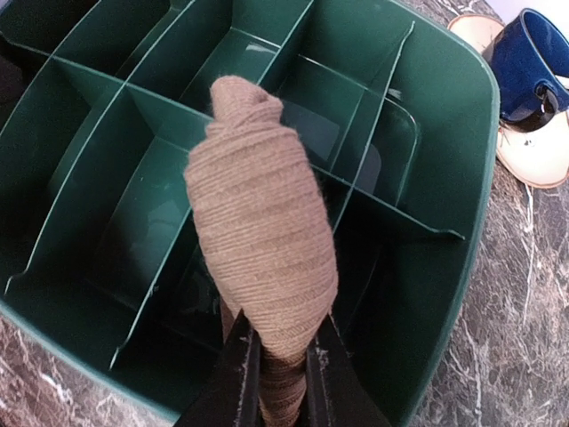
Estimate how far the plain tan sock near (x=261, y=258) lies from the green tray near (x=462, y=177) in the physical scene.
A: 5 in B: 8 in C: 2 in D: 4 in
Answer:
A
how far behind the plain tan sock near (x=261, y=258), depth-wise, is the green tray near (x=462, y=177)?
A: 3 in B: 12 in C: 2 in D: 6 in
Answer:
A
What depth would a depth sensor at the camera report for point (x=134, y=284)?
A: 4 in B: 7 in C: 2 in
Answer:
B
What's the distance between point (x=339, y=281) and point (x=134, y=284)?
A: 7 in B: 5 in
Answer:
B
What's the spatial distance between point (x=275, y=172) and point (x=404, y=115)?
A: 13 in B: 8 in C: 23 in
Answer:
B
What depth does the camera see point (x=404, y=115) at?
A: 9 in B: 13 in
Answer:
A
